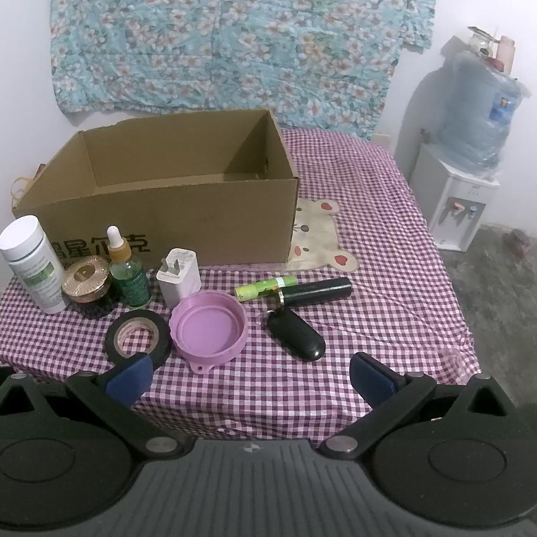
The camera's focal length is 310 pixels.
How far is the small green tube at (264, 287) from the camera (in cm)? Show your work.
True span ≈ 6.6 cm
Opposite edges: (235, 296), (296, 278)
Span in the image = √((296 - 235)² + (296 - 278)²) = 64 px
Distance from the camera = focal length × true span / span in the image = 310 × 6.6 / 64 = 32.0 cm
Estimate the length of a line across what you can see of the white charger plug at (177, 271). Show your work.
True span ≈ 4.8 cm
Opposite edges: (171, 250), (186, 297)
Span in the image = √((186 - 171)² + (297 - 250)²) = 49 px
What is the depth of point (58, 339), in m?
0.276
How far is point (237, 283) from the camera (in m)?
0.326
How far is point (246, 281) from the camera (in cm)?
32.9
